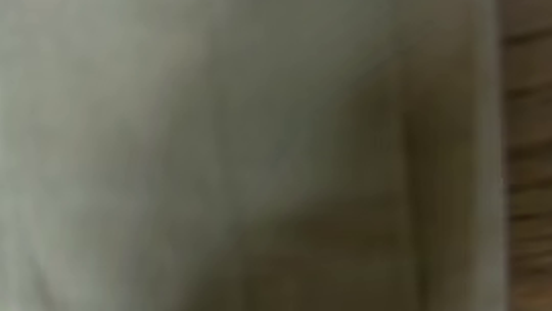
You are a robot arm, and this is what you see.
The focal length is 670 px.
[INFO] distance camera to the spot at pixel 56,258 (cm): 11.6
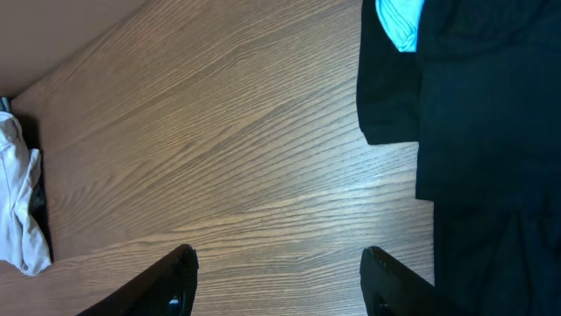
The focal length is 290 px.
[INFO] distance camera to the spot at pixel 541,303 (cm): 25.2
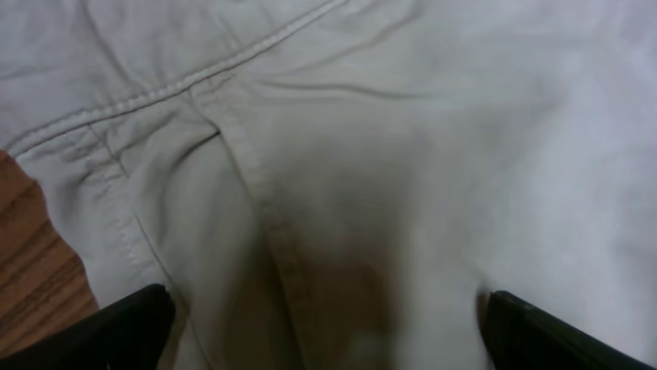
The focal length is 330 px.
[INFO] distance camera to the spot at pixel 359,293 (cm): 11.6
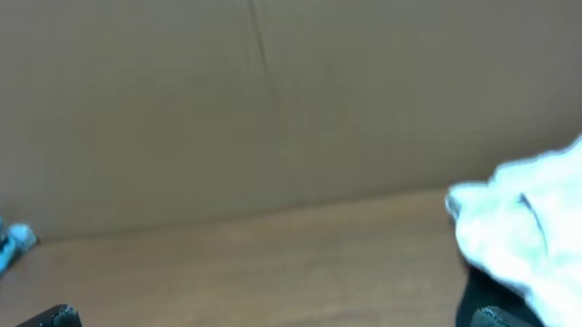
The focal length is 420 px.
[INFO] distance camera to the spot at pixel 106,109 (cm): 63.3
